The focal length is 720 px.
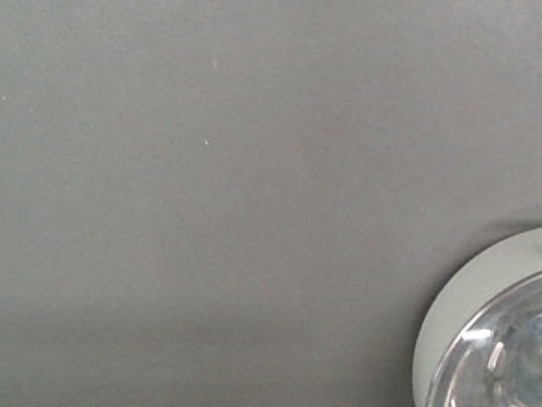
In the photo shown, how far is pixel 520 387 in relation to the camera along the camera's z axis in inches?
21.66

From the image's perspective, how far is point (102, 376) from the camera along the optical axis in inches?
25.11

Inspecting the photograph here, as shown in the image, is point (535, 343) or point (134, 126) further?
point (134, 126)

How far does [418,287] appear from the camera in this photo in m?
0.583

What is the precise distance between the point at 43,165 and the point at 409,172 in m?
0.298

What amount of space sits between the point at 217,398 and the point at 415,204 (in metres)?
0.240

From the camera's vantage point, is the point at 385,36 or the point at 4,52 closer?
the point at 385,36

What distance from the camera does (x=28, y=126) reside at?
0.616 meters

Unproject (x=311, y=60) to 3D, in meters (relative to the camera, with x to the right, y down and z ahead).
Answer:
(0.034, -0.112, 0.572)

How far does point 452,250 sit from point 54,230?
329 millimetres

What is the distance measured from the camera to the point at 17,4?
0.602 m

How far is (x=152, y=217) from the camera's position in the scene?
0.610 m

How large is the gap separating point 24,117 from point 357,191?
274 millimetres

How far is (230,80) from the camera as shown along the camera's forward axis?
1.917 feet

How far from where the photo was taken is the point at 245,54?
1.901 ft

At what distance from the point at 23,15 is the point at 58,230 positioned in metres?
0.171

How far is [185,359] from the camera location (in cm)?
62.4

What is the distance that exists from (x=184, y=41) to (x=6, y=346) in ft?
0.991

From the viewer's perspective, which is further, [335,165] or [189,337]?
[189,337]

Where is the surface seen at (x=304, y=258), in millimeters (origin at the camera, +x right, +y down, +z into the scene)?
(29, 45, 595)

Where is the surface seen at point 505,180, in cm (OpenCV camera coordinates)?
(18.9, -1.9, 56.0)
